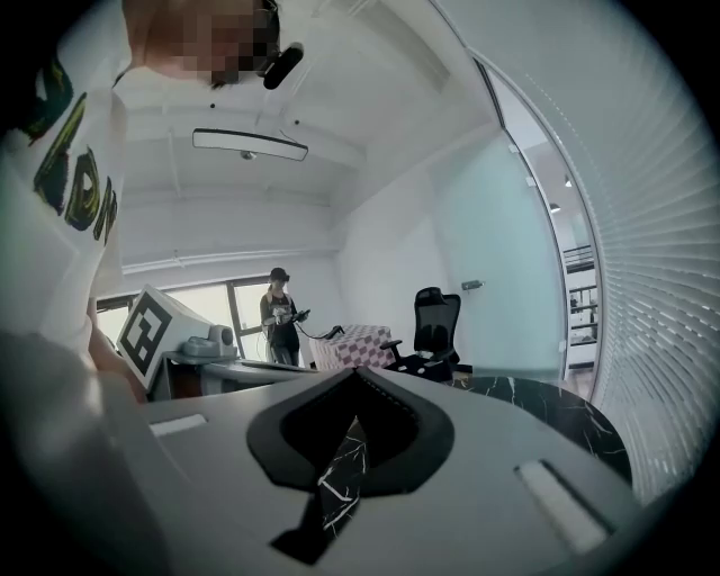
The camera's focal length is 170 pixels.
The depth gap between the spot at x=443, y=263 and the farther spot at x=226, y=230 is 0.49 m.
The distance from the spot at x=226, y=230 to the spot at x=448, y=149 is 3.15 m.
From the lens, the spot at x=448, y=149 is about 1.40 m away.
Along the optical axis, the spot at x=293, y=194 is offset behind the spot at x=416, y=329 by 1.25 m.
The estimated distance from the spot at x=416, y=329 to the spot at x=304, y=177 is 2.92 m.
Looking through the camera, the spot at x=304, y=177 is about 2.57 m away.
